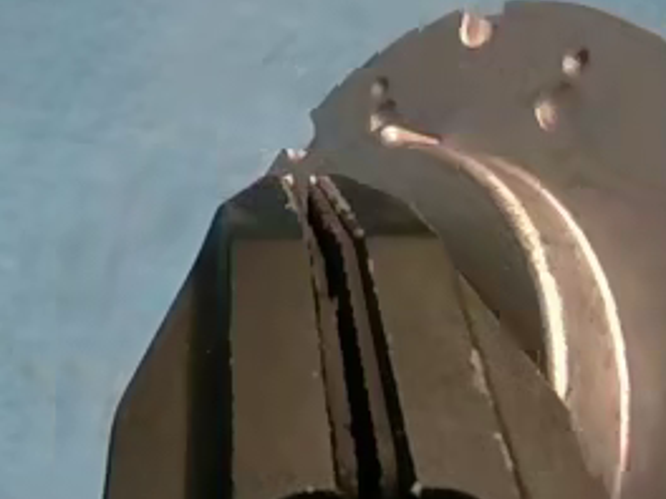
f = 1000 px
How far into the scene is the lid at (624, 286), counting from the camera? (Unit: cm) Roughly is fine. 10 centimetres.
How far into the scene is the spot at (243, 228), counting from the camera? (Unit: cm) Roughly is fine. 8 centimetres.
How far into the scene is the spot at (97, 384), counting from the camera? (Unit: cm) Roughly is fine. 20 centimetres.
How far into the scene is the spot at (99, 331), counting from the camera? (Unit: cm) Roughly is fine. 21 centimetres.
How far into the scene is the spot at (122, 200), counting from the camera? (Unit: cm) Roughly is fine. 24 centimetres.
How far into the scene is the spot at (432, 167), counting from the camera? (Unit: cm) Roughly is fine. 11 centimetres.
